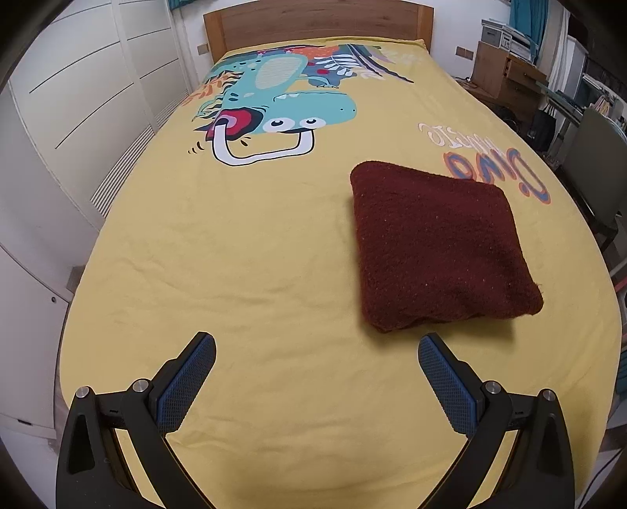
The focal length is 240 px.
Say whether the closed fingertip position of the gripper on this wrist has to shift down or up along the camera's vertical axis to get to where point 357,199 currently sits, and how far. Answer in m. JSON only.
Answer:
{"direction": "up", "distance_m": 0.126}

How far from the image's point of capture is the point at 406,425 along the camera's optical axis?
0.233 metres

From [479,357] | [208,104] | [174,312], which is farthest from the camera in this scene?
[208,104]

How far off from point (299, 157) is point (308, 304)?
0.316 m

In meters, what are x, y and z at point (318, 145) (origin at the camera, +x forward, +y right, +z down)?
(0.492, 0.006, -0.267)

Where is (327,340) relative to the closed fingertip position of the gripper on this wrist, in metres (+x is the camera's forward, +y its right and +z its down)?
(0.165, 0.015, 0.060)

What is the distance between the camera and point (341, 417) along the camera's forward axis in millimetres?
246

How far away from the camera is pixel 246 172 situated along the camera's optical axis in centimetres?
46.1

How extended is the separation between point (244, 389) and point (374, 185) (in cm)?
31.8

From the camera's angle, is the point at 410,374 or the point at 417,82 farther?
the point at 417,82

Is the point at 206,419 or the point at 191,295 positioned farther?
the point at 191,295

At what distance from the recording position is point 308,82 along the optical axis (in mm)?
777

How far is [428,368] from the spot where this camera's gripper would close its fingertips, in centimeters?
6.4

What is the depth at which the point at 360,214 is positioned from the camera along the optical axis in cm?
31.0

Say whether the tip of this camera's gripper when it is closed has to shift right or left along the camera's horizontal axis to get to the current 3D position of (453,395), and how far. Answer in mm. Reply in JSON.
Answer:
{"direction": "right", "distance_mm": 53}

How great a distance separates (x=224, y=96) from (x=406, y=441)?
3.689 feet

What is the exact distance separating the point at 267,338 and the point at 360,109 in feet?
2.148

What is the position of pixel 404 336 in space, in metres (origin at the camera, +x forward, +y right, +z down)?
(0.290, 0.114, 0.092)

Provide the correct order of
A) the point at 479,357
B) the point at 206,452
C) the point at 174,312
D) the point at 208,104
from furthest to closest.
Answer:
the point at 208,104 > the point at 174,312 > the point at 479,357 > the point at 206,452

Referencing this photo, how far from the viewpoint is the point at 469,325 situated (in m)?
0.284

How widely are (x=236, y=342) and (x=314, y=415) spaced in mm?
138

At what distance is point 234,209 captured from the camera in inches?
16.22

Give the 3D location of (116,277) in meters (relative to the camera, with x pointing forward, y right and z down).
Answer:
(0.366, -0.404, 0.025)

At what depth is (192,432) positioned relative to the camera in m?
0.232

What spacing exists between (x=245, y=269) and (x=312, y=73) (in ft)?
3.329

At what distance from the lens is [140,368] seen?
27.0 centimetres
